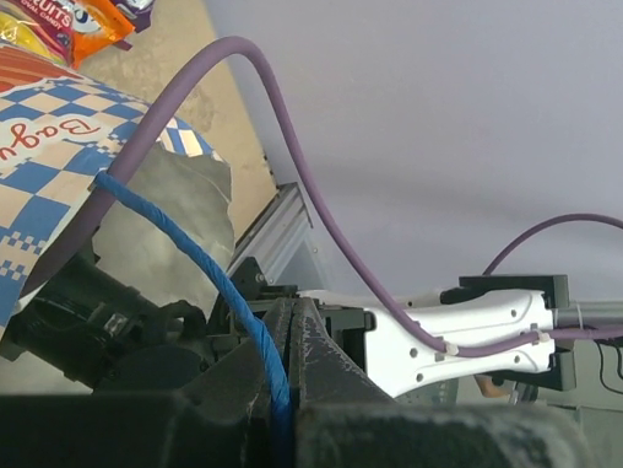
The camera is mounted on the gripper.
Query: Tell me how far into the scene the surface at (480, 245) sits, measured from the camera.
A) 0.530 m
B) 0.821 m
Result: B
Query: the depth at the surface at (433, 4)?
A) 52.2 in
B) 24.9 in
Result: B
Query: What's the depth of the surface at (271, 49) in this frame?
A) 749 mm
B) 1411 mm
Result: A
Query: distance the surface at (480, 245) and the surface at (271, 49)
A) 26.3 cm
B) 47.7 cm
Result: B
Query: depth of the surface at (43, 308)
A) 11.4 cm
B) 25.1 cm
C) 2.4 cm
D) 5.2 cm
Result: B
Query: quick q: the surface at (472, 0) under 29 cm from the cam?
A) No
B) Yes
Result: A
